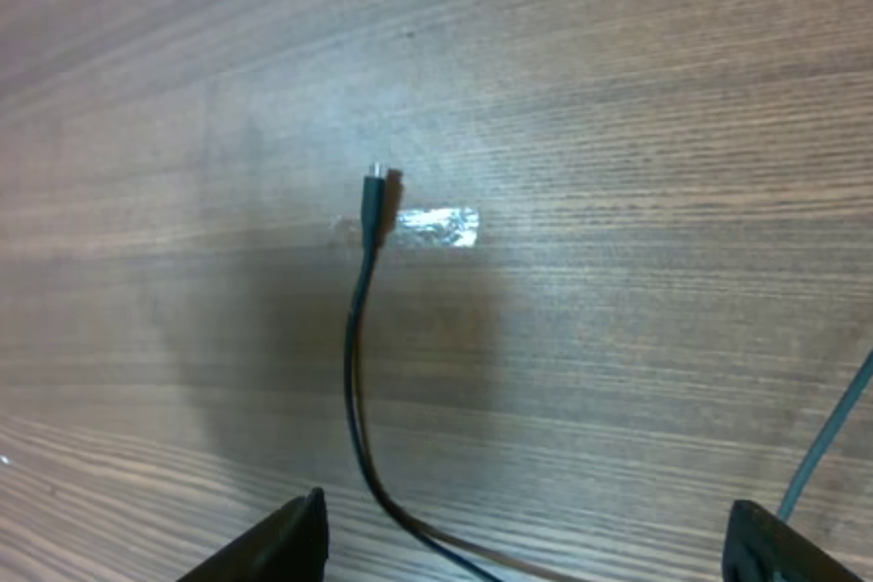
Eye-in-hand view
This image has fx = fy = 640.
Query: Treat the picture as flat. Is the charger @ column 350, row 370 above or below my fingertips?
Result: above
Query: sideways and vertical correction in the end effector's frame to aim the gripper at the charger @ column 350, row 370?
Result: left: 8.8 cm, down: 9.4 cm
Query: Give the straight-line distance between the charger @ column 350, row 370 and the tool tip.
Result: 23.9 cm
